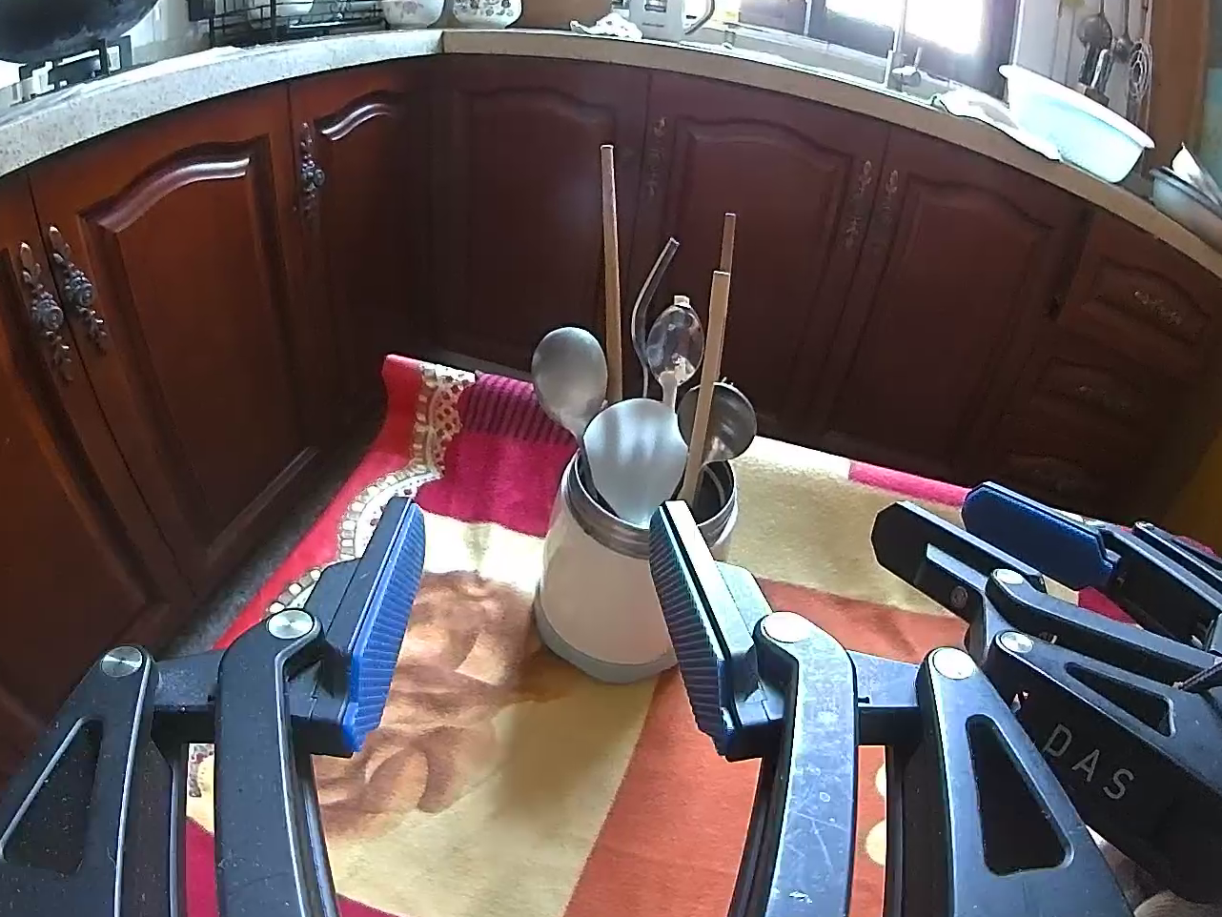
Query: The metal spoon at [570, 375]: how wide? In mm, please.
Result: 43
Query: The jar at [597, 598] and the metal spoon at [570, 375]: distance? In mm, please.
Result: 111
